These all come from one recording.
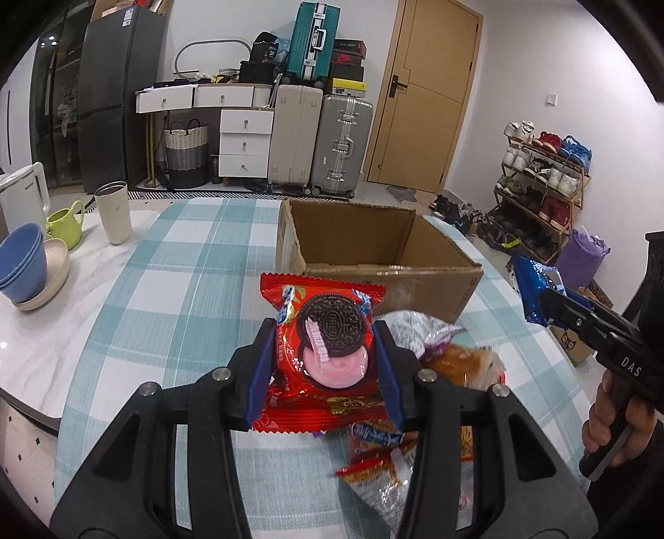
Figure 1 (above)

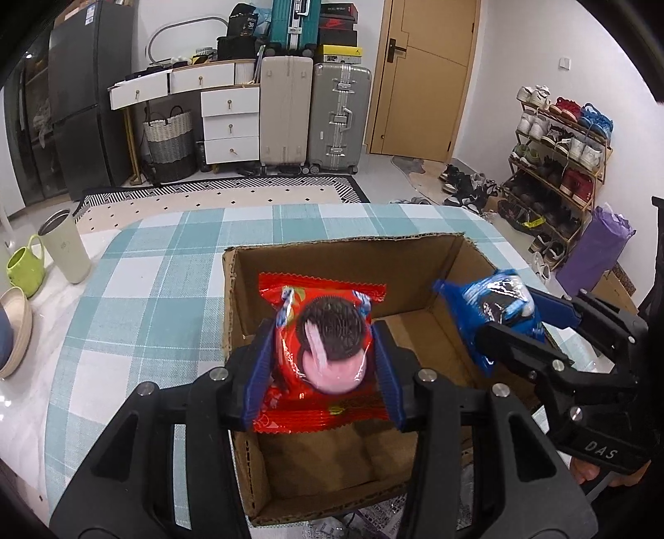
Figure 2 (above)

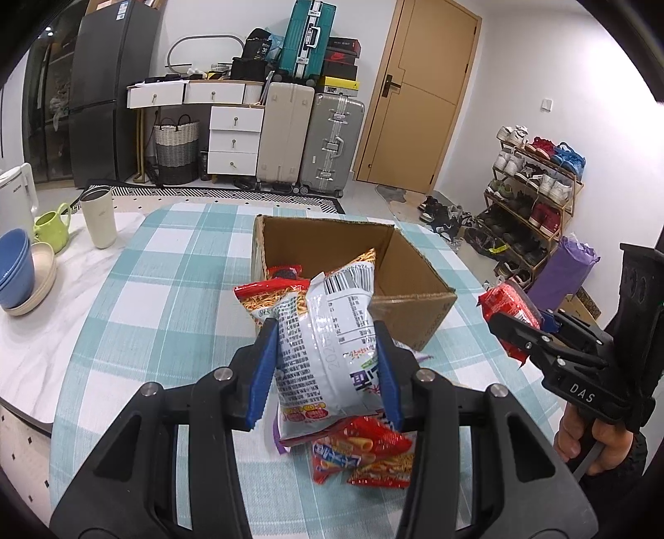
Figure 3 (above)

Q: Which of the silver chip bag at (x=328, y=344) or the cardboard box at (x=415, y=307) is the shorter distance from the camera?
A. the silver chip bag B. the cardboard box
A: A
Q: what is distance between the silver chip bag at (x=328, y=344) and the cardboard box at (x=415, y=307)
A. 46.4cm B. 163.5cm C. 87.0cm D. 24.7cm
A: D
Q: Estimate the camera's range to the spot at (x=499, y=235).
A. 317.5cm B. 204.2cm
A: B
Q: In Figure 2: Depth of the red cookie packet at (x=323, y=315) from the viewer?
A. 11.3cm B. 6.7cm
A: A
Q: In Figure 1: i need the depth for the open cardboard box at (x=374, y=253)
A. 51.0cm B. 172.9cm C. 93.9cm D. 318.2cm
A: A
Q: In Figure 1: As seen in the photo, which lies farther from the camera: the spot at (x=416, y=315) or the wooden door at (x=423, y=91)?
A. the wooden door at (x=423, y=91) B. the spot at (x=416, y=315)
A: A
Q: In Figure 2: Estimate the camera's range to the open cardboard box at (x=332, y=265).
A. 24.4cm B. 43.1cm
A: A
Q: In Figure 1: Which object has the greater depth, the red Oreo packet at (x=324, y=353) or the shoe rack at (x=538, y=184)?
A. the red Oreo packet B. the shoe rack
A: B
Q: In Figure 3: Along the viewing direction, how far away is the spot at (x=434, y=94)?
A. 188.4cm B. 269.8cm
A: B
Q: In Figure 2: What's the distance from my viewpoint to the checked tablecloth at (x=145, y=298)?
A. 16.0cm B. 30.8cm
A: B
